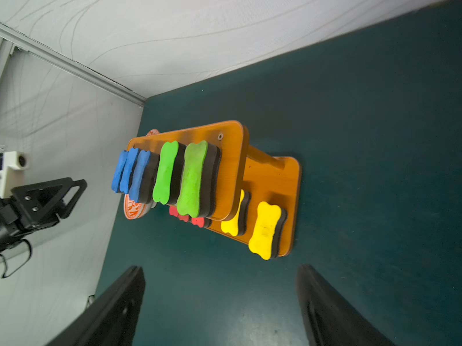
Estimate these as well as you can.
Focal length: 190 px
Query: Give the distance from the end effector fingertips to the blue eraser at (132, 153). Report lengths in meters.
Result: Approximately 0.271 m.
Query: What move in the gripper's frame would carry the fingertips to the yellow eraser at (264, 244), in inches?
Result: You'd move 2.6 in right, 4.7 in down and 5.4 in forward.
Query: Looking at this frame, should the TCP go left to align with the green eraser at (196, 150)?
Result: Yes.
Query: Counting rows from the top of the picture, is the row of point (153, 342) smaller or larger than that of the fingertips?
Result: The row number is larger for point (153, 342).
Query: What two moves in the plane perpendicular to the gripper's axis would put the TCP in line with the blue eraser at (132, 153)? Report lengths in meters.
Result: To line the gripper up with the blue eraser at (132, 153) in its own frame, it should move 0.137 m left and 0.031 m down.
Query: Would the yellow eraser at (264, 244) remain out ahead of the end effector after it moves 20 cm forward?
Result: No.
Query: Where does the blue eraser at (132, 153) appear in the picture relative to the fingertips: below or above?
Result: In the picture, the blue eraser at (132, 153) is above the fingertips.
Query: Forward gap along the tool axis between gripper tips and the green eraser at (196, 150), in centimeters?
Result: Around 12.9 cm to go.
